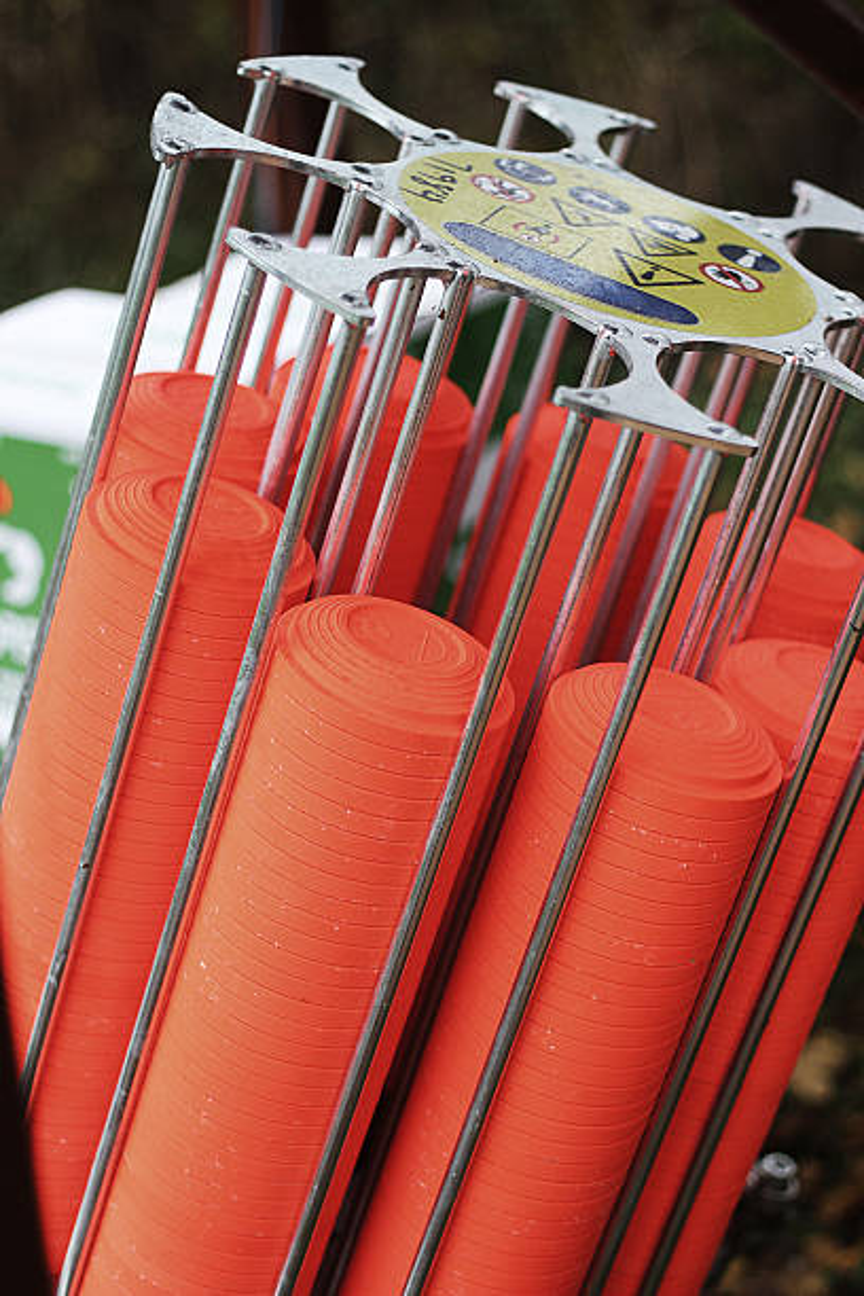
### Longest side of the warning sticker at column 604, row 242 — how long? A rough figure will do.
213 mm

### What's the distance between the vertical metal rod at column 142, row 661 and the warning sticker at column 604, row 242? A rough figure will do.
315 mm

